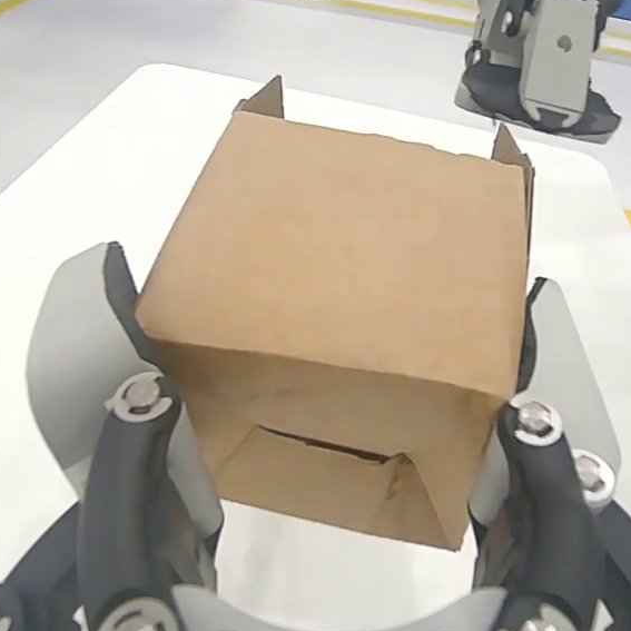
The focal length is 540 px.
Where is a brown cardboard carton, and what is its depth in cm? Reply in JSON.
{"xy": [352, 258], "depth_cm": 11.5}
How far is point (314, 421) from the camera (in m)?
0.11
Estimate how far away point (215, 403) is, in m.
0.11
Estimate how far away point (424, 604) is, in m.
0.27
